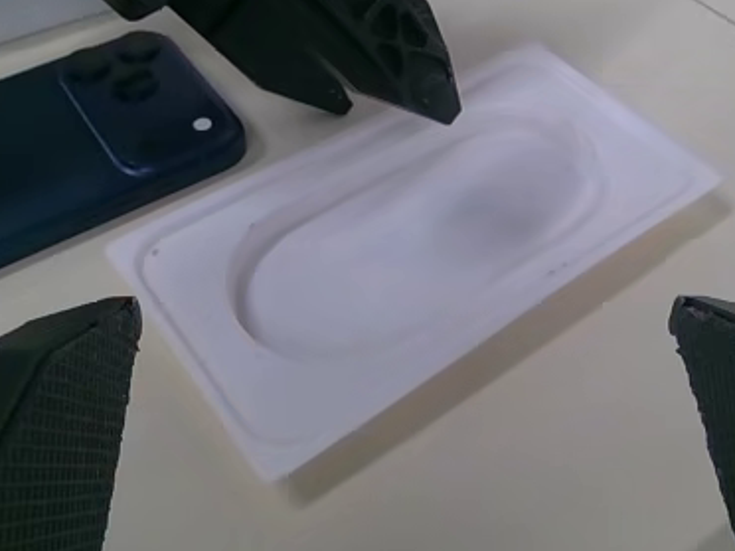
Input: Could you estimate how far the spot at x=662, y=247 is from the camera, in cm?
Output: 22 centimeters
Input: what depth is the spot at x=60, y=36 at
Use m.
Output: 0.29 meters
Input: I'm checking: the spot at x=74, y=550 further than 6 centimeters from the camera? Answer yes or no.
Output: yes
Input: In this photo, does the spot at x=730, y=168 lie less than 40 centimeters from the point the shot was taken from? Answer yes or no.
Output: yes
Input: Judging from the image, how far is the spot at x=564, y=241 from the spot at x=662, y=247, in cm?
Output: 3 centimeters
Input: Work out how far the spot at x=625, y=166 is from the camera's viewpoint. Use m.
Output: 0.24 meters
